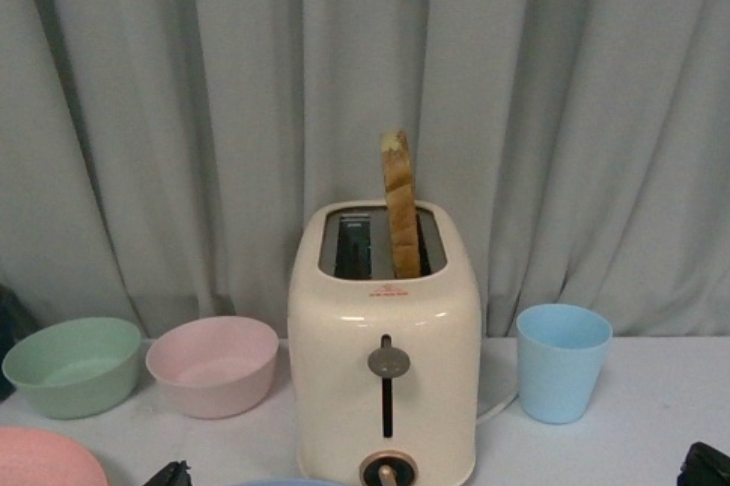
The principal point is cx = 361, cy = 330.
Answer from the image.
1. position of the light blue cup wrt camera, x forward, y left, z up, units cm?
(48.6, -15.8, -4.6)
